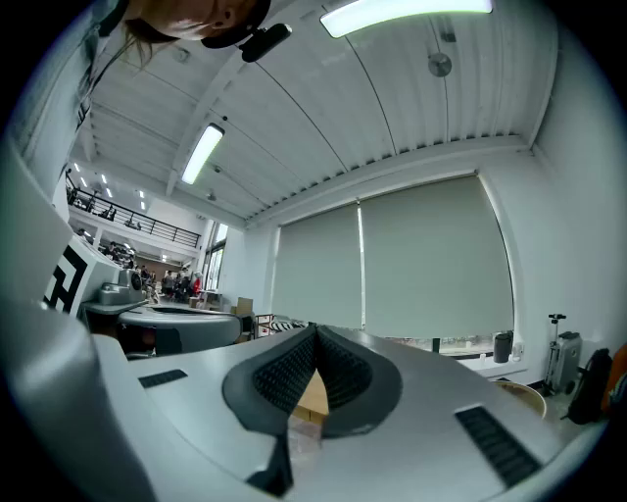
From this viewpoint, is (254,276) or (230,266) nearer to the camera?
(254,276)

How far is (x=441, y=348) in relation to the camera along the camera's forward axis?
131.6 centimetres

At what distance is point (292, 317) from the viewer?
8.379 feet

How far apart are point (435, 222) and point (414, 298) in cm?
102.8

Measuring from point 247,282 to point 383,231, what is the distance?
3106 millimetres

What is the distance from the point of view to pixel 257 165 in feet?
7.08

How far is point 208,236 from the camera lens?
7.12 m

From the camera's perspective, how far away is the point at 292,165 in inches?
86.29

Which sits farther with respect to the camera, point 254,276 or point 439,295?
point 254,276

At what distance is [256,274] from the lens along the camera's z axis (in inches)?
125.77

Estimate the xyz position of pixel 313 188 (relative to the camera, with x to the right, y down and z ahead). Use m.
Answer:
(-0.040, -1.167, 2.622)

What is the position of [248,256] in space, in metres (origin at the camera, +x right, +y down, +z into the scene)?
(-1.730, 0.119, 3.589)

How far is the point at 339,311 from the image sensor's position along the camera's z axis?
2.10 metres

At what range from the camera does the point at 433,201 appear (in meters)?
1.68

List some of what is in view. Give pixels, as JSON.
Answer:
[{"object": "wooden table", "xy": [312, 397]}]

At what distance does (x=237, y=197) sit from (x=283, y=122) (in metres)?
2.04

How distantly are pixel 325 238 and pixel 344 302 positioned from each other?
1.11 m

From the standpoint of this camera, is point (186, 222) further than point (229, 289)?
Yes
